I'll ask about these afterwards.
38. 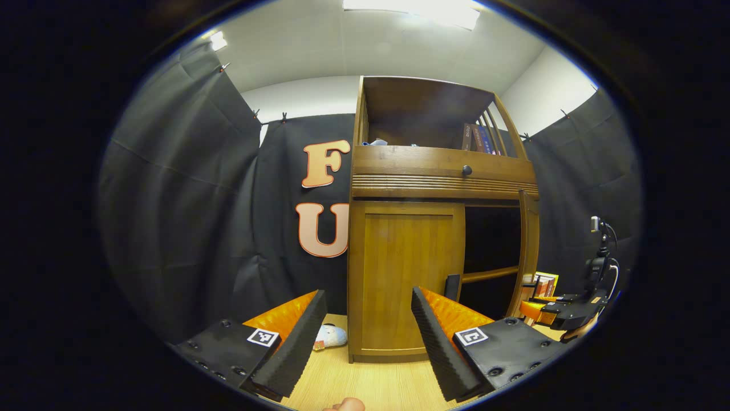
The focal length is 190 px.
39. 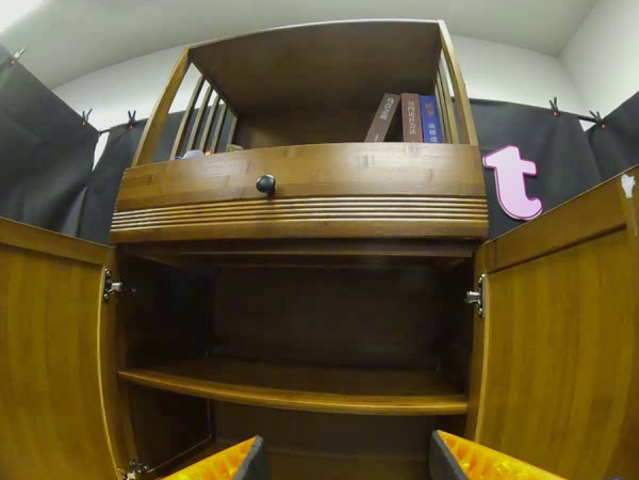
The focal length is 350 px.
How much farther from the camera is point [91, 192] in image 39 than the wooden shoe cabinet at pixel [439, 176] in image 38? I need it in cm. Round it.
67
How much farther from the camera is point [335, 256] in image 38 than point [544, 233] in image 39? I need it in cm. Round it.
65
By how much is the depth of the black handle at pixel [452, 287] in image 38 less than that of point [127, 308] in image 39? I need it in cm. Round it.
16
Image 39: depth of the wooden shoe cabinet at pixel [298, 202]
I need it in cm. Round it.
45
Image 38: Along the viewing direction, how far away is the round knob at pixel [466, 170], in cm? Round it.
37
